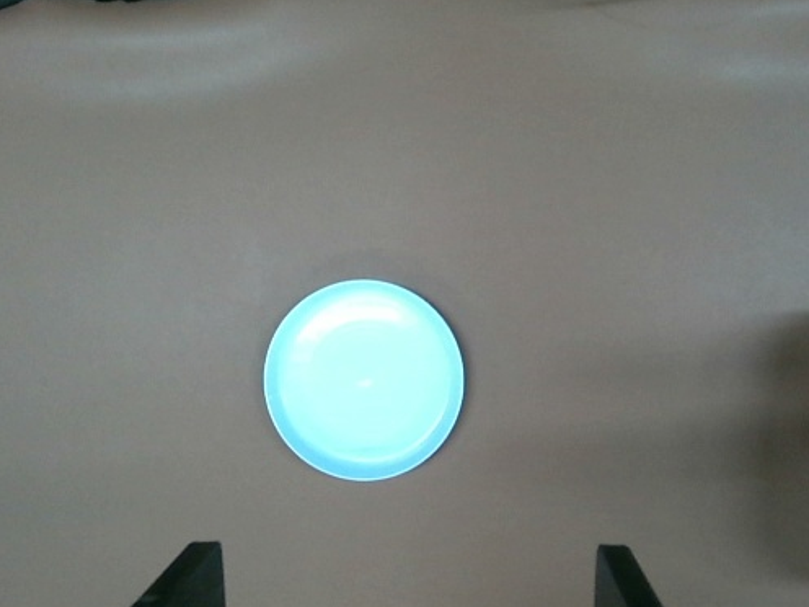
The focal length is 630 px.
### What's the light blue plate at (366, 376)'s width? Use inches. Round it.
~7 in

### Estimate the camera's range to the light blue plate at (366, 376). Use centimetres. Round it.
~59 cm

